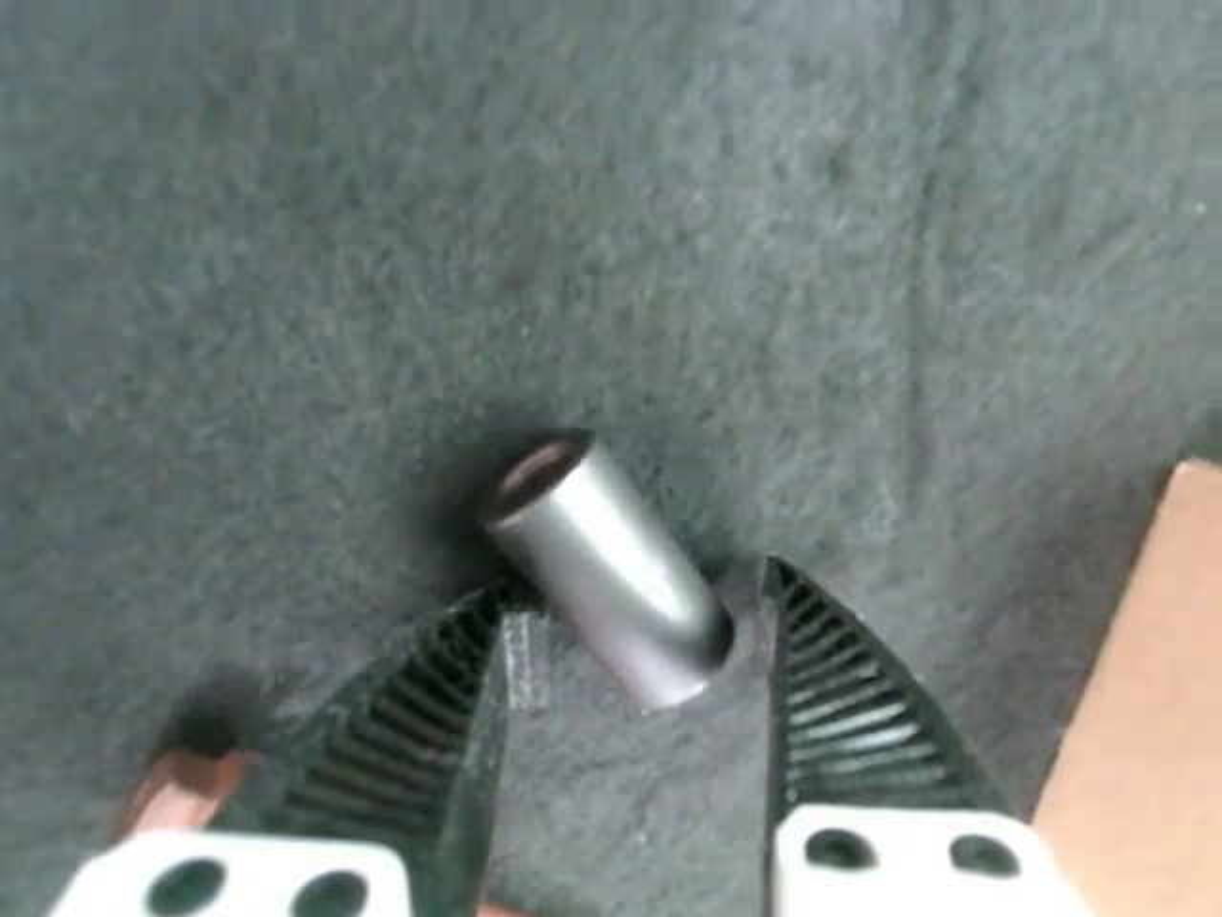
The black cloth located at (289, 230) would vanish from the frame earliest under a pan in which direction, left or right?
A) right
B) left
A)
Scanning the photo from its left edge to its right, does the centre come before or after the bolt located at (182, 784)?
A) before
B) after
B)
